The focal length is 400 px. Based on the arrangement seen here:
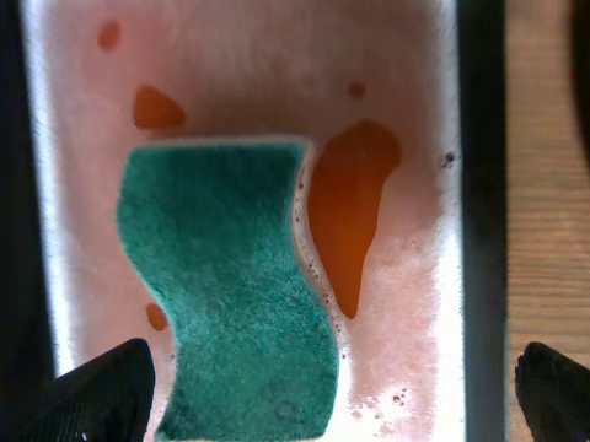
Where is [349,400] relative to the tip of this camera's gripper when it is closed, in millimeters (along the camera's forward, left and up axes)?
(79, -15, -45)

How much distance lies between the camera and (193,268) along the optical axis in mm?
155

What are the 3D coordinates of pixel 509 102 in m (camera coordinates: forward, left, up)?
(0.169, -0.096, 0.053)

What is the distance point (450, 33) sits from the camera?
158mm

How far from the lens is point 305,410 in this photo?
15.8cm

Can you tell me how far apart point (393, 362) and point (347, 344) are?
2.2cm

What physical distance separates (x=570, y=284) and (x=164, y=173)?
18.3 centimetres

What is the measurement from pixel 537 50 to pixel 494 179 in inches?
2.53

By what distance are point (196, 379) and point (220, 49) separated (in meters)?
0.13

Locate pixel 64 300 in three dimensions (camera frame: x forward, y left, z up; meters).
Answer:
(0.177, 0.096, -0.033)

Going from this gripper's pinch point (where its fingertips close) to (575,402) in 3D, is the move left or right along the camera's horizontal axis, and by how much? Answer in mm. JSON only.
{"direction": "right", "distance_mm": 43}

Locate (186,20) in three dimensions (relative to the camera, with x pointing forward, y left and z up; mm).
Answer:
(167, 44, 82)

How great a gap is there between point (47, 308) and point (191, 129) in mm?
95

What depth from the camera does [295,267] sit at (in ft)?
0.53

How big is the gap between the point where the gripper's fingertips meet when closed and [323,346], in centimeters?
6.5

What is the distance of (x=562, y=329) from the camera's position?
0.17 m

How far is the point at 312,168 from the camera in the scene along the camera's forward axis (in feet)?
0.55

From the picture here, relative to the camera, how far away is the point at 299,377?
0.514 feet

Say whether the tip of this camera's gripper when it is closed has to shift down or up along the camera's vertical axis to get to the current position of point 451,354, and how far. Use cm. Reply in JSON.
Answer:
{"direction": "down", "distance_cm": 2.5}

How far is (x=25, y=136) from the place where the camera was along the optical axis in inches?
6.67

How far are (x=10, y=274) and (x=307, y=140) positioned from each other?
0.12 metres

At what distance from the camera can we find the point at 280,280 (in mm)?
157
